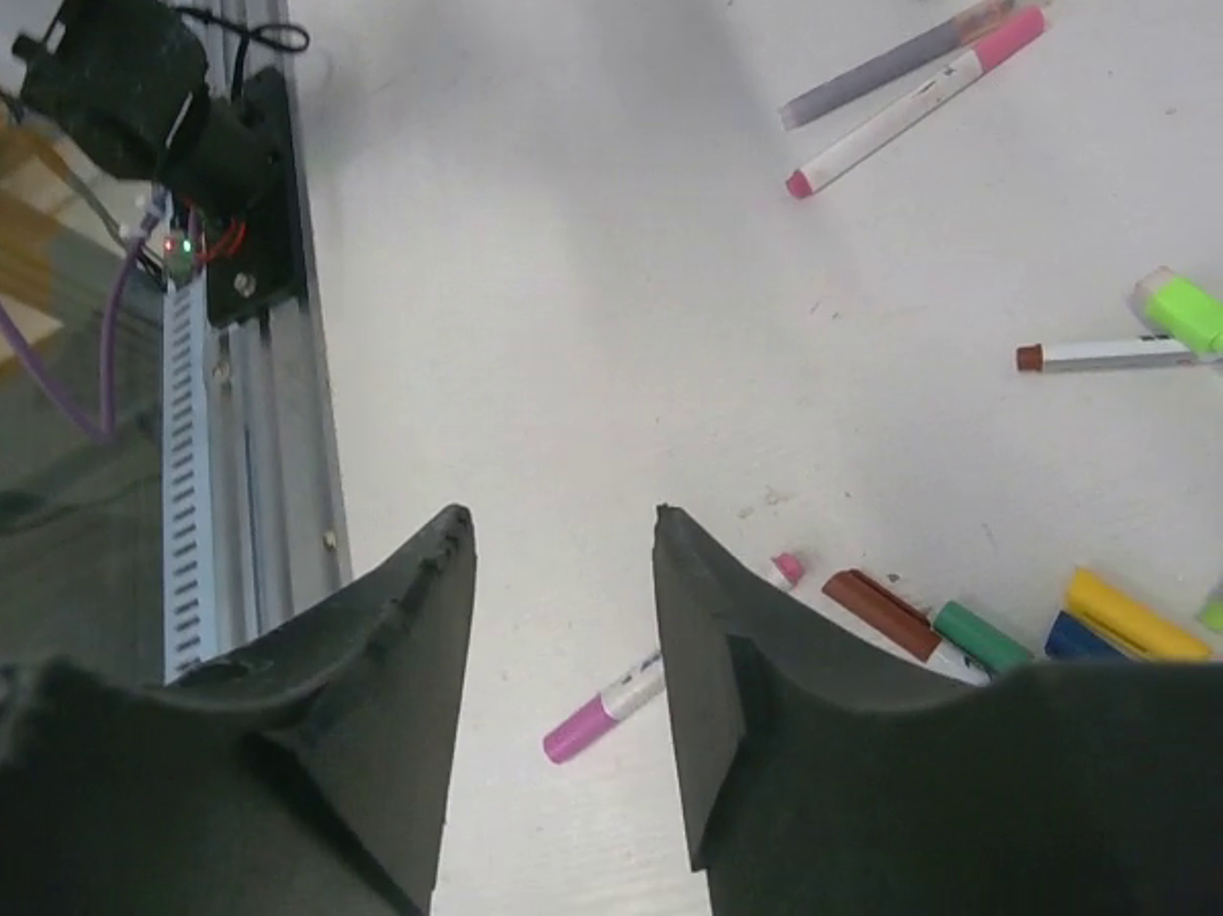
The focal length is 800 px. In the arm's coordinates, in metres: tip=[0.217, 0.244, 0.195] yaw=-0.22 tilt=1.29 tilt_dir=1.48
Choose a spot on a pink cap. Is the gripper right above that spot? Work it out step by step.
Pink cap: at (590, 722)
Spot straight below the gripper: (754, 639)
Error right in the picture ≈ -0.066 m
Error up in the picture ≈ -0.030 m
Picture right, in the arm's axes = (cos(yaw), sin(yaw)) = (cos(-0.22), sin(-0.22)) = (0.976, -0.218)
Picture up, in the arm's axes = (-sin(yaw), cos(yaw)) = (0.218, 0.976)
Move = error right × picture right + error up × picture up = -0.066 × (0.976, -0.218) + (-0.030) × (0.218, 0.976) = (-0.071, -0.015) m
Target = tip + move = (0.217, 0.244) + (-0.071, -0.015) = (0.146, 0.229) m
Length of the move = √((-0.071)² + (-0.015)²) = 0.073 m
Lined up (within 0.02 m)? 0.073 ≥ 0.02, so no
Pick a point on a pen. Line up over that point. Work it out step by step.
Pen: at (1025, 27)
Spot straight below the gripper: (754, 639)
Error right in the picture ≈ 0.136 m
Error up in the picture ≈ 0.244 m
Picture right, in the arm's axes = (cos(yaw), sin(yaw)) = (cos(-0.22), sin(-0.22)) = (0.976, -0.218)
Picture up, in the arm's axes = (-sin(yaw), cos(yaw)) = (0.218, 0.976)
Move = error right × picture right + error up × picture up = 0.136 × (0.976, -0.218) + 0.244 × (0.218, 0.976) = (0.186, 0.208) m
Target = tip + move = (0.217, 0.244) + (0.186, 0.208) = (0.403, 0.452) m
Length of the move = √(0.186² + 0.208²) = 0.279 m
Lined up to begin with (within 0.02 m)? 0.279 ≥ 0.02, so no
